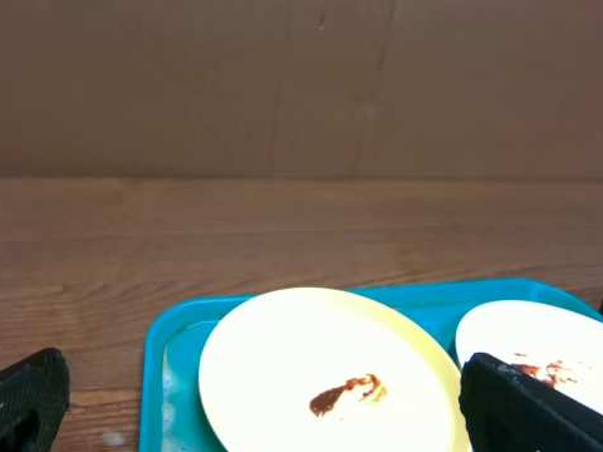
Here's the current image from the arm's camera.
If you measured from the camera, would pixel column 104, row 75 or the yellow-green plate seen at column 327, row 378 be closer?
The yellow-green plate seen at column 327, row 378.
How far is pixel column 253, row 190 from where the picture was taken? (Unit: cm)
59.0 cm.
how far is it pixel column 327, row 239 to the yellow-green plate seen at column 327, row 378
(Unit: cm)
21.7 cm.
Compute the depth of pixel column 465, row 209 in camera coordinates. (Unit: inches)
24.8 in.
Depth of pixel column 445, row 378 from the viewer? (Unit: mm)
303 mm.
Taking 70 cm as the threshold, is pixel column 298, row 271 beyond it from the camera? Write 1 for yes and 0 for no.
0
